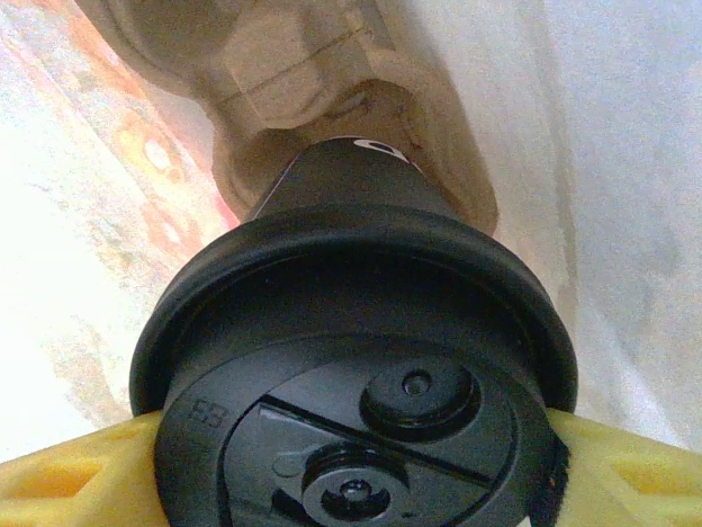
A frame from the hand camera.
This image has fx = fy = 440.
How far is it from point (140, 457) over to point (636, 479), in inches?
3.2
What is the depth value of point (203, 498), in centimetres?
7.6
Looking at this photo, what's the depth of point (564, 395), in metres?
0.089
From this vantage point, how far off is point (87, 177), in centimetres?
21.4
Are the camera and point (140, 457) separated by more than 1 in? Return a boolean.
true
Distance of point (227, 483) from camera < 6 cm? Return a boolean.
false
